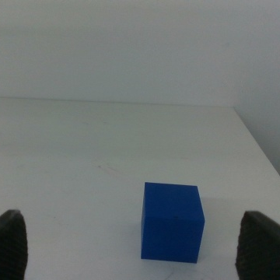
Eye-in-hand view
Query: Relative to the hand, does the blue cube at (173,222) fall on the left or right? Reply in plain English.
Result: I'm going with right.
Query: how far do the fingers have to go forward to get to the blue cube at (173,222)
Reply in plain English.
Result: Roughly 147mm.
